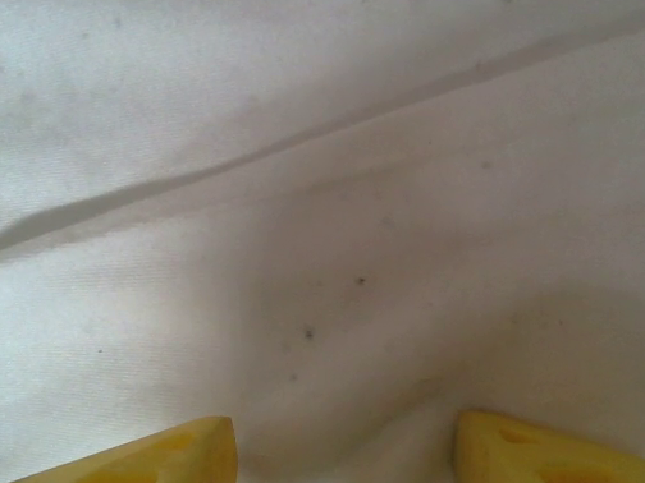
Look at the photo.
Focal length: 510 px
How far does pixel (573, 276) lie from the point of view of this shot?
Answer:
~8.8cm
Between pixel (535, 235) and pixel (104, 122), which is nearer the lens?
Answer:
Pixel (535, 235)
Is pixel (88, 129) nearer than 5cm to the camera or not? Yes or no?
Answer:
No
In this image, is pixel (318, 468) over 4.9cm away from the camera? Yes or no?
Answer:
Yes
How far away from the viewer does pixel (177, 359) sit?
Answer:
~11.2cm
Now find how far pixel (573, 276) is from pixel (535, 235).
Answer:
~1.0cm
What is the depth value of pixel (556, 13)?
Answer:
~8.8cm
